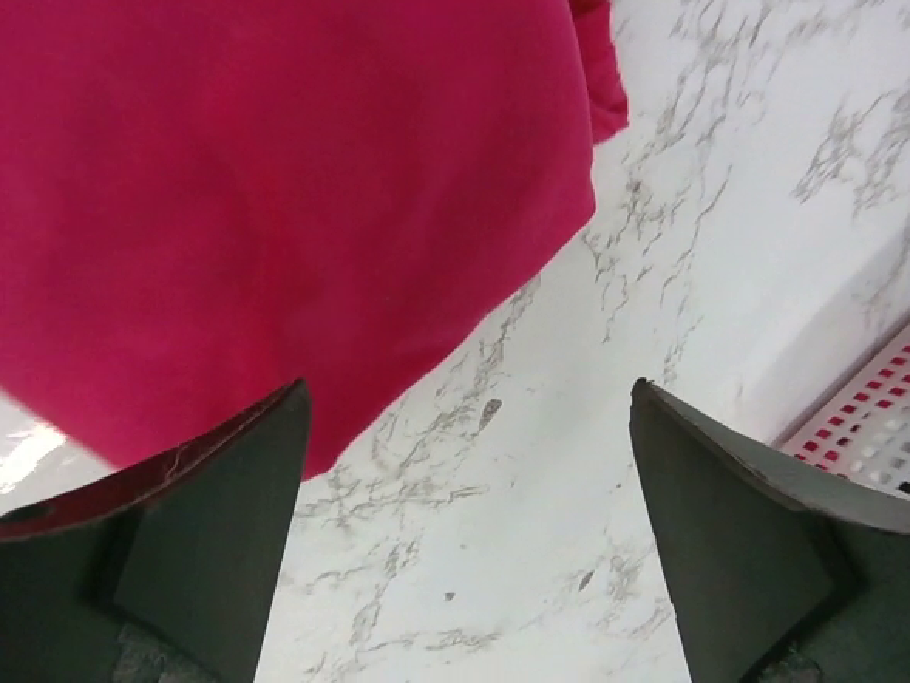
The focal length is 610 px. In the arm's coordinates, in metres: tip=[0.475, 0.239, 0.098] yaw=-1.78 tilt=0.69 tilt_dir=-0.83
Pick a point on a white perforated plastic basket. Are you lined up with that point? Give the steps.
White perforated plastic basket: at (896, 431)
Where the gripper would land if lowered straight down: (413, 346)
Gap right in the image ≈ 0.247 m
Gap up in the image ≈ -0.085 m
Image right, in the arm's axes = (cos(yaw), sin(yaw)) = (cos(-1.78), sin(-1.78)) = (-0.208, -0.978)
Image up, in the arm's axes = (-sin(yaw), cos(yaw)) = (0.978, -0.208)
Move = gap right * image right + gap up * image up = 0.247 * (-0.208, -0.978) + (-0.085) * (0.978, -0.208) = (-0.135, -0.224) m
Goal = tip + move = (0.475, 0.239) + (-0.135, -0.224) = (0.340, 0.015) m
Length of the move = sqrt((-0.135)^2 + (-0.224)^2) = 0.262 m
Lined up (within 0.02 m)? 0.262 >= 0.02, so no
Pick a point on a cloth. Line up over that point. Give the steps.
Cloth: at (278, 161)
Where the gripper would land if lowered straight down: (413, 346)
Gap right in the image ≈ -0.034 m
Gap up in the image ≈ 0.055 m
Image right, in the arm's axes = (cos(yaw), sin(yaw)) = (cos(-1.78), sin(-1.78)) = (-0.208, -0.978)
Image up, in the arm's axes = (-sin(yaw), cos(yaw)) = (0.978, -0.208)
Move = gap right * image right + gap up * image up = -0.034 * (-0.208, -0.978) + 0.055 * (0.978, -0.208) = (0.061, 0.022) m
Goal = tip + move = (0.475, 0.239) + (0.061, 0.022) = (0.536, 0.261) m
Length of the move = sqrt(0.061^2 + 0.022^2) = 0.065 m
Lined up before the move (within 0.02 m)? 0.065 >= 0.02, so no
